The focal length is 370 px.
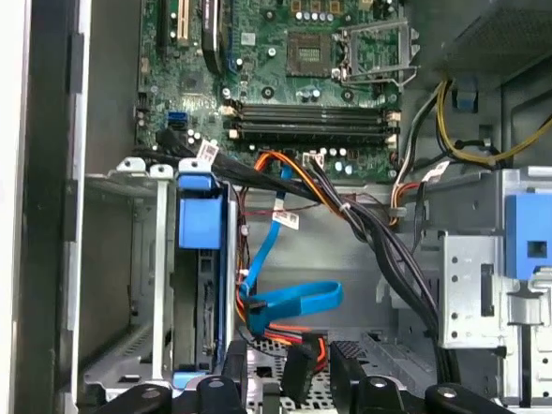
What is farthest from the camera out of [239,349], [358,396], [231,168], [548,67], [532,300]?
[548,67]

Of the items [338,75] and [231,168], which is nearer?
[231,168]

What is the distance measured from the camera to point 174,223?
0.683 ft

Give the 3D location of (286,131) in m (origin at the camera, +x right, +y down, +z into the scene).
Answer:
(0.009, -0.066, 0.330)

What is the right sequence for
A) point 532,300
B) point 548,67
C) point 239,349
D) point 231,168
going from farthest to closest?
1. point 548,67
2. point 231,168
3. point 532,300
4. point 239,349

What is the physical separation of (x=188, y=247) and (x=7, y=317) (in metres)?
0.09

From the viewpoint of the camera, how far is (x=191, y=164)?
202 millimetres

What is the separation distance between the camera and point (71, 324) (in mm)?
183

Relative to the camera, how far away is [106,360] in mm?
226

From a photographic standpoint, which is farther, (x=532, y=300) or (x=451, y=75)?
(x=451, y=75)

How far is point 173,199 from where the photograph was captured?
0.689 feet

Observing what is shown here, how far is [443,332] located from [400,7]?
30.9cm

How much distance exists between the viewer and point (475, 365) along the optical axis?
223 mm

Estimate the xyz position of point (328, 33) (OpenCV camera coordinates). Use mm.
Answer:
(50, -165, 356)

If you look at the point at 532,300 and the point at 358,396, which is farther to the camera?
the point at 532,300

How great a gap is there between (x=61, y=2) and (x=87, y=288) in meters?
0.17

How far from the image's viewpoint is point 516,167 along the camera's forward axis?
33.7 centimetres

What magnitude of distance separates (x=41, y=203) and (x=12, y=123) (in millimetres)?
236

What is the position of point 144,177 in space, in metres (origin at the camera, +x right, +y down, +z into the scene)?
(-0.075, -0.017, 0.210)

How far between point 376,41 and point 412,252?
20.9 cm

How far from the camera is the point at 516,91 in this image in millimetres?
354

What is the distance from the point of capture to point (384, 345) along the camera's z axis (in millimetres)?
331

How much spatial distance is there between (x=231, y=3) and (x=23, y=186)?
26.7 centimetres
